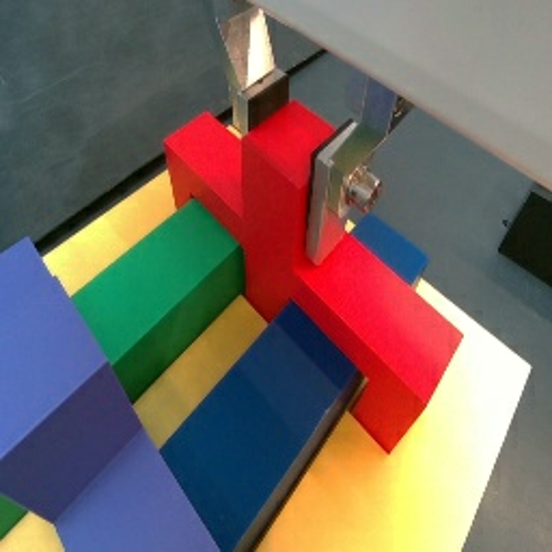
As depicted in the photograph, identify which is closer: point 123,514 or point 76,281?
point 123,514

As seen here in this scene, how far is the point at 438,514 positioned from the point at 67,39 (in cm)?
35.9

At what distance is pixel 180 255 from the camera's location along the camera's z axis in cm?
16.5

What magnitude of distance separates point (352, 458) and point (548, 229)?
0.22 m

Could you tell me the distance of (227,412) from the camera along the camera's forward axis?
0.13 meters

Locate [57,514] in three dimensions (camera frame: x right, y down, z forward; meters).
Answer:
(-0.060, 0.050, 0.095)

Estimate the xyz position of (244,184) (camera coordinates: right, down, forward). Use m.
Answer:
(-0.010, -0.030, 0.143)

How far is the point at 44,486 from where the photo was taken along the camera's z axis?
8.6cm

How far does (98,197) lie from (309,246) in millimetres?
237

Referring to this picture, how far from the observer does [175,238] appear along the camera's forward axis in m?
0.17

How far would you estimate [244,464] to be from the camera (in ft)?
0.39

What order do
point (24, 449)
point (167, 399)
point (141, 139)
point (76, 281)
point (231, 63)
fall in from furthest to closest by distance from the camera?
1. point (141, 139)
2. point (76, 281)
3. point (167, 399)
4. point (231, 63)
5. point (24, 449)

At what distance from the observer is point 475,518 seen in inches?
7.29

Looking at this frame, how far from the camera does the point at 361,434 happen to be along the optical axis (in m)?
0.15

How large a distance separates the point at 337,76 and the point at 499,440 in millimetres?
366

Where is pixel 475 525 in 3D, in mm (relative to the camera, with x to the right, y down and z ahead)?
(113, 102, 183)

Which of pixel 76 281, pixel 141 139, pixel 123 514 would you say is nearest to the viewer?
pixel 123 514

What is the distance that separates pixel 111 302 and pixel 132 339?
0.02 meters

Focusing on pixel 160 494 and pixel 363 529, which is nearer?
pixel 160 494

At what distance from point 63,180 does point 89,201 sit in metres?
0.02

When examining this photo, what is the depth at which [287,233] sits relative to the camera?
133mm

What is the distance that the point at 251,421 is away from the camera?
126 millimetres
